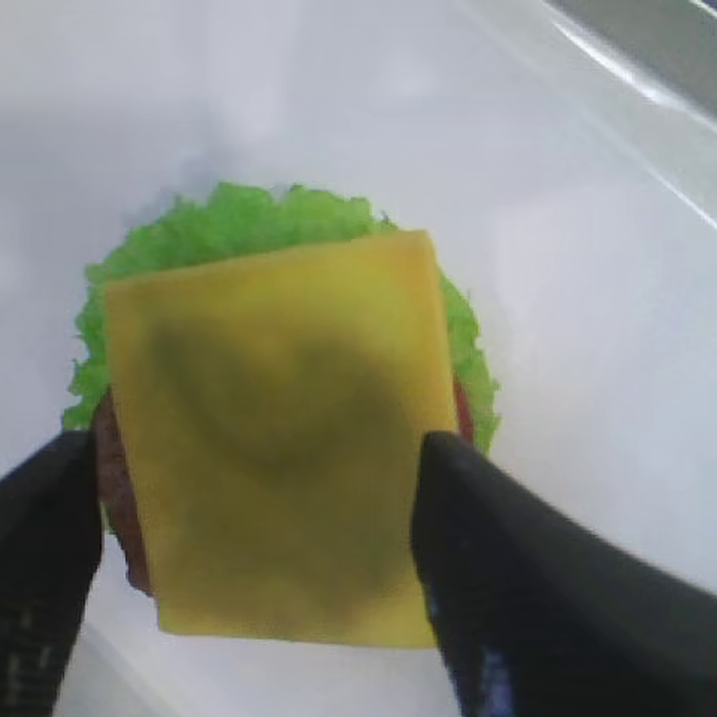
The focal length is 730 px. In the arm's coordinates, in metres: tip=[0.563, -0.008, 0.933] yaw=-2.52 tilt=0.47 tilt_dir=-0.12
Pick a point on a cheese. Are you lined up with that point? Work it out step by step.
Cheese: at (286, 433)
Where the gripper would land: (327, 434)
Error right in the picture: about -0.010 m
Error up in the picture: about -0.002 m
Picture right, in the arm's axes = (cos(yaw), sin(yaw)) = (cos(-2.52), sin(-2.52)) = (-0.813, -0.582)
Picture up, in the arm's axes = (-sin(yaw), cos(yaw)) = (0.582, -0.813)
Move = error right * picture right + error up * picture up = -0.010 * (-0.813, -0.582) + (-0.002) * (0.582, -0.813) = (0.007, 0.007) m
Goal = tip + move = (0.563, -0.008) + (0.007, 0.007) = (0.570, -0.001) m
Length of the move = sqrt(0.007^2 + 0.007^2) = 0.010 m
Lined up (within 0.02 m)? 0.010 < 0.02, so yes
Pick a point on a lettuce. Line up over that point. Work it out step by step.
Lettuce: at (269, 209)
Where the gripper would land: (327, 434)
Error right in the picture: about -0.023 m
Error up in the picture: about 0.054 m
Picture right, in the arm's axes = (cos(yaw), sin(yaw)) = (cos(-2.52), sin(-2.52)) = (-0.813, -0.582)
Picture up, in the arm's axes = (-sin(yaw), cos(yaw)) = (0.582, -0.813)
Move = error right * picture right + error up * picture up = -0.023 * (-0.813, -0.582) + 0.054 * (0.582, -0.813) = (0.050, -0.031) m
Goal = tip + move = (0.563, -0.008) + (0.050, -0.031) = (0.613, -0.039) m
Length of the move = sqrt(0.050^2 + (-0.031)^2) = 0.059 m
Lined up already (within 0.02 m)? 0.059 >= 0.02, so no
